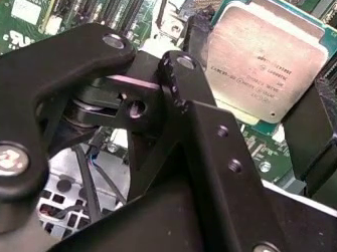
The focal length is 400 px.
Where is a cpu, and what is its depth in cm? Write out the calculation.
Pixel: (267, 57)
Edges: (212, 29), (309, 86)
Size in the image = √((309 - 212)² + (86 - 29)²) = 113 px
Physical size ≈ 4.3 cm
Depth = focal length × physical size / size in the image = 400 × 4.3 / 113 = 15.2 cm
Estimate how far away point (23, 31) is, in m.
0.212
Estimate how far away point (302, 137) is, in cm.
14.6
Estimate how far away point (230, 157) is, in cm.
8.3
